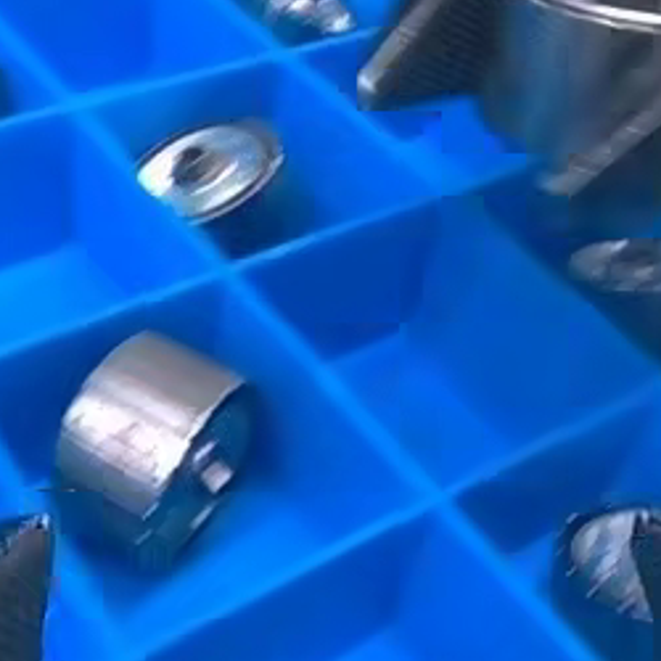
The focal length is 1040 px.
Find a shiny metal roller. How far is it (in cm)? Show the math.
Position in the image: (157, 434)
Opposite edges: (99, 537), (200, 357)
Size in the image = √((200 - 99)² + (537 - 357)²) = 206 px
True size ≈ 3.4 cm
Distance from the camera = focal length × true size / size in the image = 1040 × 3.4 / 206 = 17.2 cm
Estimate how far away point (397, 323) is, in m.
0.221
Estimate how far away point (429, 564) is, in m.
0.161
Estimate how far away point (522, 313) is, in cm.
19.9
